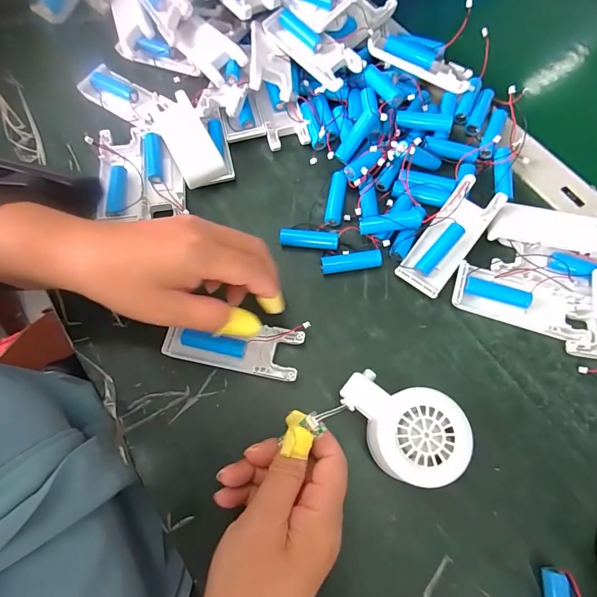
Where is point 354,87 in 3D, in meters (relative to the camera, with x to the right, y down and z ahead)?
(0.055, -0.207, 0.373)

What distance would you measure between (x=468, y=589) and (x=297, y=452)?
0.491 ft

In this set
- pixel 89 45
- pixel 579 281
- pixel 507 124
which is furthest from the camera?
pixel 89 45

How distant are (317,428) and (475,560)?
0.140m

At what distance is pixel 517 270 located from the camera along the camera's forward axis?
313mm

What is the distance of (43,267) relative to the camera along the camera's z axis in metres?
0.227

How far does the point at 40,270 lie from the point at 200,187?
0.167 metres

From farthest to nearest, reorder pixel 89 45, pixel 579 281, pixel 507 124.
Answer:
pixel 89 45 → pixel 507 124 → pixel 579 281

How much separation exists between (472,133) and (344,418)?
0.287 metres

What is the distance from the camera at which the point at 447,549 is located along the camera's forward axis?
25.8 centimetres

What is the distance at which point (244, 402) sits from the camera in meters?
0.297

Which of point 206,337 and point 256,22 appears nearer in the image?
point 206,337

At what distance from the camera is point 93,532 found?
237 mm

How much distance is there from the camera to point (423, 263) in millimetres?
316

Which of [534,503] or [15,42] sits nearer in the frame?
[534,503]

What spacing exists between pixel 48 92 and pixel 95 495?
1.348ft

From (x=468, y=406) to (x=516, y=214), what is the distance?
0.166 m

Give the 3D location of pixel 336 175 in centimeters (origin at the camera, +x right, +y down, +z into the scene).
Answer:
(3.4, -11.1, 34.4)

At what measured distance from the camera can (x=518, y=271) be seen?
31.3cm

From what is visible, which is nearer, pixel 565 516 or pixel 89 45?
pixel 565 516

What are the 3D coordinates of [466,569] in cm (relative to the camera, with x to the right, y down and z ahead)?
(11.2, 18.1, 25.4)

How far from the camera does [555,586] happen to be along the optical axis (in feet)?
0.779

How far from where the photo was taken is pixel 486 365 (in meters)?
0.300
